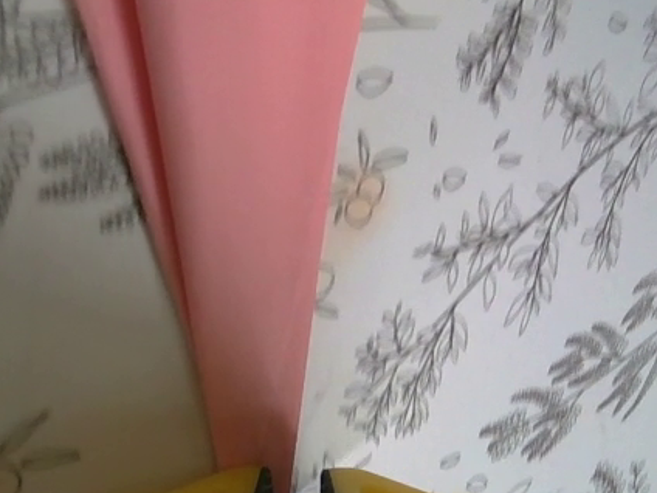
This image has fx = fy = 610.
**Question:** Hey, which is nearer the camera, the spot at x=586, y=118 or the spot at x=0, y=140?
**Answer:** the spot at x=0, y=140

**Question:** Estimate depth: the spot at x=92, y=276. I need it in millimeters.
**Answer:** 72 millimetres

**Question:** Estimate the camera's range to the spot at x=557, y=27. I need it in millimeters.
**Answer:** 112 millimetres

**Question:** In this picture, how far from the camera is the spot at x=321, y=366, in millimeters?
**Answer:** 96 millimetres

**Question:** Judging by depth only, is the spot at x=509, y=441 nearer to the viewer than the spot at x=282, y=465? Reply YES or NO.
**Answer:** NO

**Question:** Can you estimate how far the spot at x=0, y=140 is from the spot at x=586, y=118, in millimeters?
**Answer:** 105 millimetres

**Question:** How far would I have to move to get from the spot at x=557, y=27 to the spot at x=282, y=465 in a straight line, in millimeters?
**Answer:** 90 millimetres

